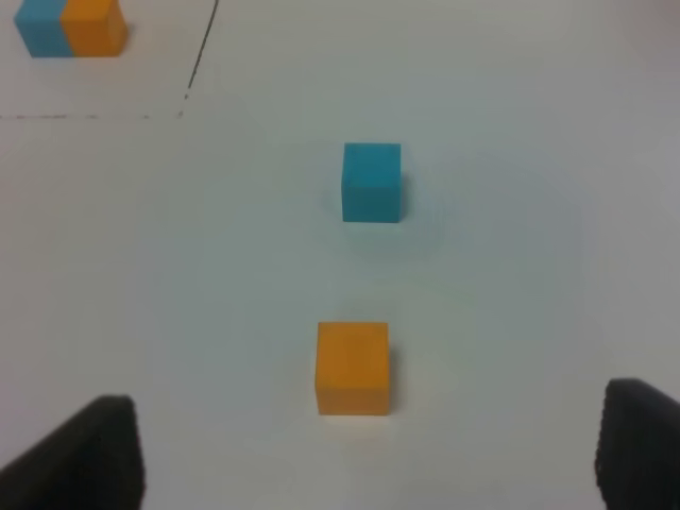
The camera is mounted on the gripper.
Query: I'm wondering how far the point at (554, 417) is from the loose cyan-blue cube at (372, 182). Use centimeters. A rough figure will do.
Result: 16 cm
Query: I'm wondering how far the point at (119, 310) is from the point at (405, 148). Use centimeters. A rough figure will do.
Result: 22 cm
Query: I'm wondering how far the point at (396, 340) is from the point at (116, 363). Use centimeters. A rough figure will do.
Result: 15 cm
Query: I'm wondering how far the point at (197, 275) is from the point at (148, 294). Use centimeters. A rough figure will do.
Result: 3 cm
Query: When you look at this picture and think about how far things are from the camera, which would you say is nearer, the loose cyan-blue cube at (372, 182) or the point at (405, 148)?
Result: The loose cyan-blue cube at (372, 182)
